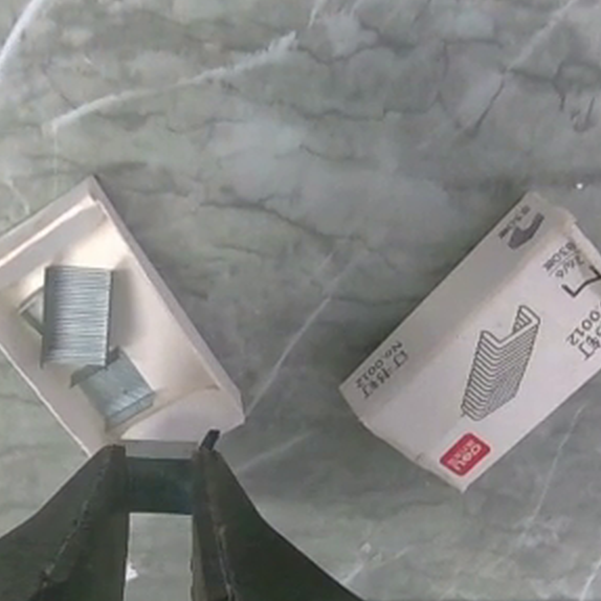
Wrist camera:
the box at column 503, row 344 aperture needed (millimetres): 33
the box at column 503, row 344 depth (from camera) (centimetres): 15.2
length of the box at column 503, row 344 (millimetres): 50
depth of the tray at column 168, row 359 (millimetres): 168
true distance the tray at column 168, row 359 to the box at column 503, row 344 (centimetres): 6.5
